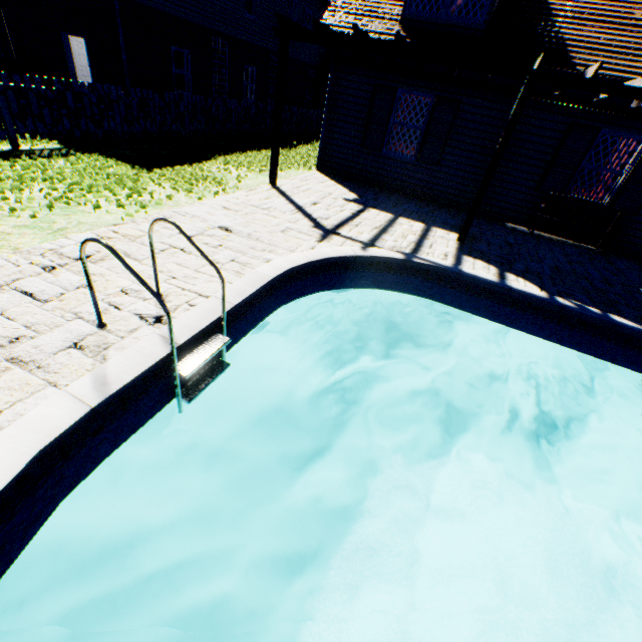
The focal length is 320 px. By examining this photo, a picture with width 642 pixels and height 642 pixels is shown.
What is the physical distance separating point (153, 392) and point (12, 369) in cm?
101

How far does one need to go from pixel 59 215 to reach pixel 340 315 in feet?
15.7

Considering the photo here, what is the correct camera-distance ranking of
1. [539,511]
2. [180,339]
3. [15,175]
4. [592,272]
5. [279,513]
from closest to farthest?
[180,339] < [279,513] < [539,511] < [15,175] < [592,272]

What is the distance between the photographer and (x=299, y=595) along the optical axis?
366cm

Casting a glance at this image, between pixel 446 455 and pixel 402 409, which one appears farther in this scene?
pixel 402 409

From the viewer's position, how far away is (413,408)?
6254mm

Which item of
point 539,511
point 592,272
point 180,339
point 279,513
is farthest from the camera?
point 592,272

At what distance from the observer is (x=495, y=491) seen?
5.13 m

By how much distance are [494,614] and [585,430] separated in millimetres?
3966

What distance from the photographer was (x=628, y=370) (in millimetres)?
5285

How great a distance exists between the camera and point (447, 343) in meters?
6.35

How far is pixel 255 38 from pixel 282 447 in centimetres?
2054

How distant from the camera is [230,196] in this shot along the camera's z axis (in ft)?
22.6

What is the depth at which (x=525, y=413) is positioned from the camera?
641 cm

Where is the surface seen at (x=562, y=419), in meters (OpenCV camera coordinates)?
(4.63, 1.89, 6.16)

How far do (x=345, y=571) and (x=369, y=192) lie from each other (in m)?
8.89

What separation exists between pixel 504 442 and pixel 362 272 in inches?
162

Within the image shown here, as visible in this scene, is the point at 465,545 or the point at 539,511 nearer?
the point at 465,545

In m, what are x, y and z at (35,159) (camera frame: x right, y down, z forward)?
(-5.98, -3.38, 6.73)

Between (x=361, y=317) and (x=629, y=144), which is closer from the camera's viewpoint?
(x=361, y=317)

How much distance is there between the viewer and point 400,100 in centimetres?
913

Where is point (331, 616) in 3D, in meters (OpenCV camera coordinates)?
(0.12, 3.28, 3.56)

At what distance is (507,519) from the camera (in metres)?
4.79
